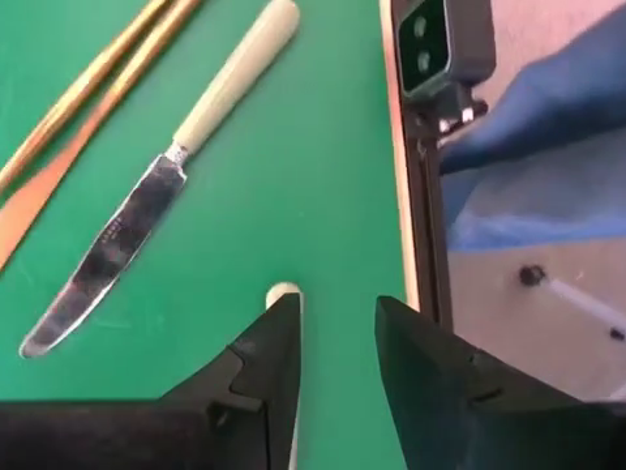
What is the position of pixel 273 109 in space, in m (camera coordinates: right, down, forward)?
(-0.022, -0.068, 0.230)

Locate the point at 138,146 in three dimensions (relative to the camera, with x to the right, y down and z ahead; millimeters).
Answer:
(-89, -45, 213)

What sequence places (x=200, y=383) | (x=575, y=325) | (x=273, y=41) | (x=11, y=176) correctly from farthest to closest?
(x=575, y=325), (x=273, y=41), (x=11, y=176), (x=200, y=383)

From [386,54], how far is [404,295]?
140 millimetres

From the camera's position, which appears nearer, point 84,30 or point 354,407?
point 84,30

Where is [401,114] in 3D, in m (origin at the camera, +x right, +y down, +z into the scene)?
(0.050, -0.069, 0.245)

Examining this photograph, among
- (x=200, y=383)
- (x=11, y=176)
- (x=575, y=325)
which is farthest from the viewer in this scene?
(x=575, y=325)

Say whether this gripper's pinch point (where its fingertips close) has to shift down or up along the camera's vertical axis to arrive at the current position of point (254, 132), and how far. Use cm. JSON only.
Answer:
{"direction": "up", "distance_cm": 7.5}

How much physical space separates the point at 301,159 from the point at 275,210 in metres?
0.032

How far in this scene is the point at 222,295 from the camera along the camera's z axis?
8.75 inches

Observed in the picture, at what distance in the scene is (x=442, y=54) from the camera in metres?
0.204

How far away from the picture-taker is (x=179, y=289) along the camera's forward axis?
0.712ft

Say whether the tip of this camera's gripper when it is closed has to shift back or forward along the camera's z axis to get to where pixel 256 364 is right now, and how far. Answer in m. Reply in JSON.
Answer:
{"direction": "back", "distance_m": 0.042}

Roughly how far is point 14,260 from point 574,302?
1244mm

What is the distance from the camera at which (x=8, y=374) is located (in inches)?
7.75

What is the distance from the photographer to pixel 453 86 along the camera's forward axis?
0.684 ft

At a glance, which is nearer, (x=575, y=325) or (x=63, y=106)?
(x=63, y=106)

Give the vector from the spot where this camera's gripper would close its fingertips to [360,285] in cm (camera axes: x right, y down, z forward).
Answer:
(2.0, 0.8, 13.2)

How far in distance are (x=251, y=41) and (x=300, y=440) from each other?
0.219 metres

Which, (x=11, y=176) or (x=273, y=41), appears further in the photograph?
(x=273, y=41)

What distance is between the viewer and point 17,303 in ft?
0.651

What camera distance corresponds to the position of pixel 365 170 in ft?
0.795

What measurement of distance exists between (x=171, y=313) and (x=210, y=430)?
193mm

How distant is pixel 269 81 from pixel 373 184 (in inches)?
3.20

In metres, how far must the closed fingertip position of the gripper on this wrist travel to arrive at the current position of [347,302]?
0.131

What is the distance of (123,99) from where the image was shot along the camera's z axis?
212mm

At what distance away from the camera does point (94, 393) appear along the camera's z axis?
206 mm
